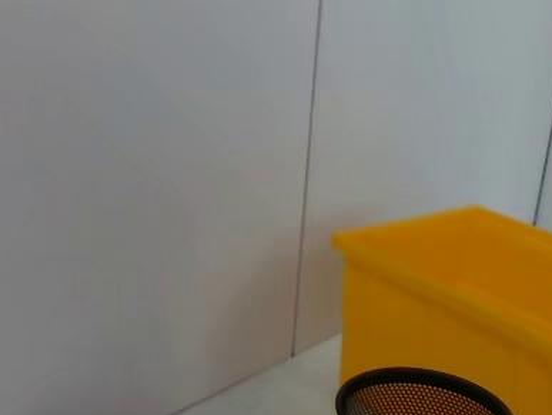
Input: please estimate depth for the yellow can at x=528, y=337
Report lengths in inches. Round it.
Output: The yellow can at x=528, y=337 sits about 18 in away.
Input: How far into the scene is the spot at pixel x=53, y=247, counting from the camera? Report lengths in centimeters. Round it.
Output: 45 cm or so.
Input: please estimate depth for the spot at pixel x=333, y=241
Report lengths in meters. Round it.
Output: 0.58 m from the camera.
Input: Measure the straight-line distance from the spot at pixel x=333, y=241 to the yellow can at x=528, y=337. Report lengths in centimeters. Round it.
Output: 16 cm
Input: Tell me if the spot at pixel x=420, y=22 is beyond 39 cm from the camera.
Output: Yes
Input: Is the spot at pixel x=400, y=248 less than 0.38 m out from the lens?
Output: No
